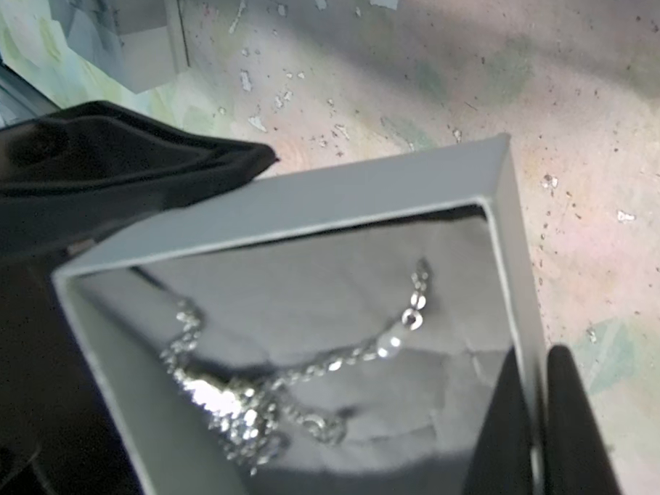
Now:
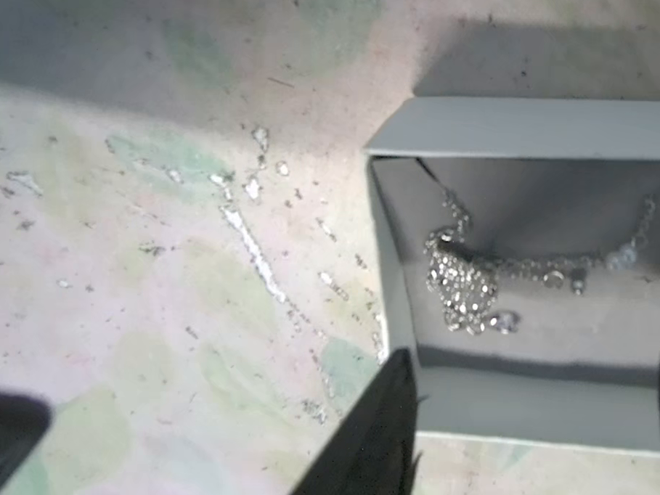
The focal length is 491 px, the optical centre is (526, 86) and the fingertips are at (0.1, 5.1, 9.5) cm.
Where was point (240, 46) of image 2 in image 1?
[452, 81]
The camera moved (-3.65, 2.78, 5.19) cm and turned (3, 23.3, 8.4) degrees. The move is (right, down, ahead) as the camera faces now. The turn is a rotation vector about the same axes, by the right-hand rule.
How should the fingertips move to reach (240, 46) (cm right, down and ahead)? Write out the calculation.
Same point in image 1: (452, 81)
Lens distortion: small
With the camera's turn undone = (452, 81) rotated by (-3, -23.3, -8.4) degrees = (223, 137)
Disparity in y = 137 - 46 = 91 px
Pixels from centre = 137 - 86 = 51 px
Depth = (focal length * move down - pixels from centre * move ahead) / disparity = (491 * 2.78 - 51 * 5.19) / 91 = (1364.98 - 264.69) / 91 = 1100.29 / 91 = 12.1 cm
Right of the camera = (x - centre x) * depth / focal length = (240 - 526) * 12.1 / 491 = -7.0 cm
Down from the camera = (y - centre y) * depth / focal length = (46 - 86) * 12.1 / 491 = -1.0 cm
From the fingertips = (right, down, depth) - fingertips = (-7.0, -1.0, 12.1) - (0.1, 5.1, 9.5) = (-7.1, -6.1, 2.6) cm
If I closed now, would that point be between the fingertips? no
